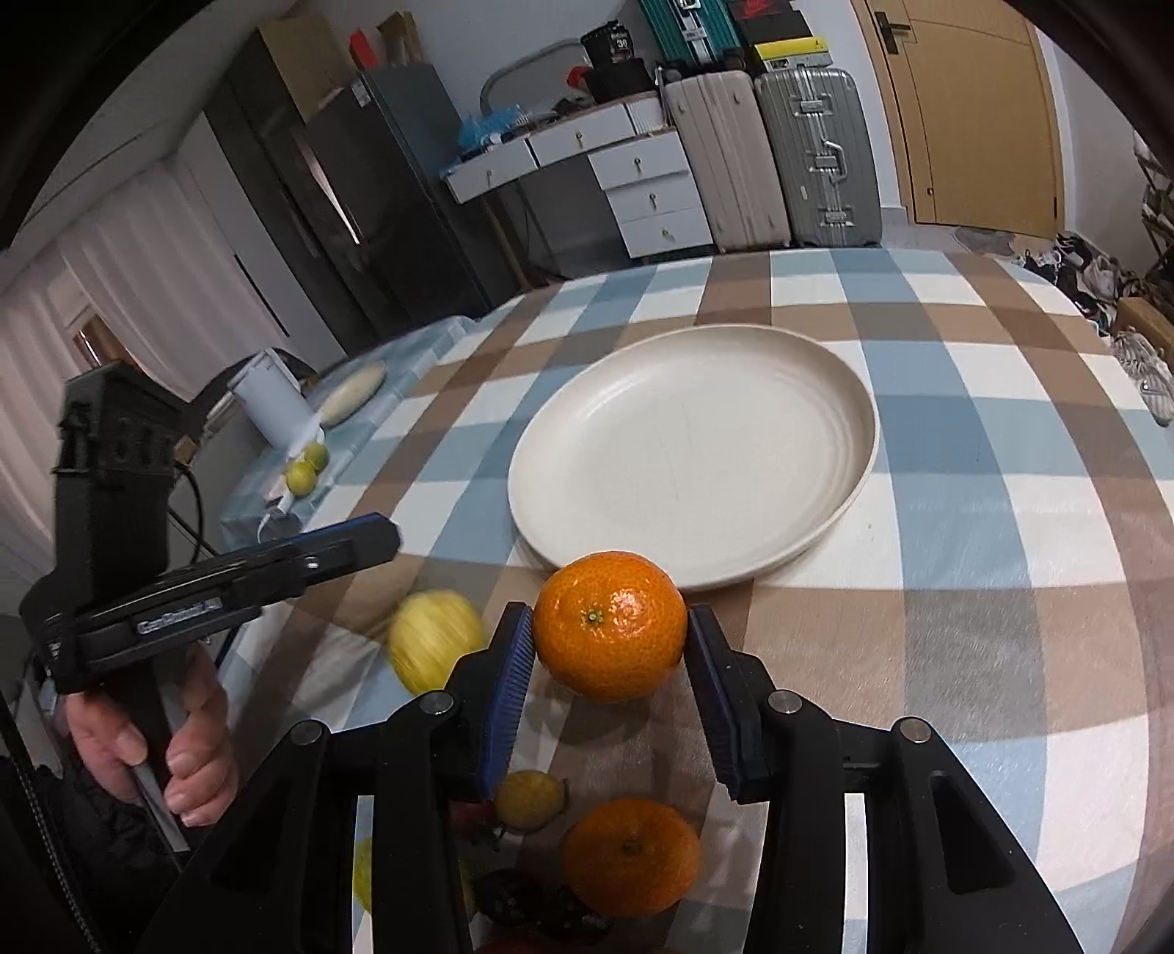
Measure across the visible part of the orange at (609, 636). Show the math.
Actual size ≈ 4.1 cm
Opposite edges: (609, 552), (609, 701)
Size in the image = 701 - 552 = 149 px
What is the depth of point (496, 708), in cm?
8.0
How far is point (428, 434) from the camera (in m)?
0.383
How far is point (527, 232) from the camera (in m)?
1.947
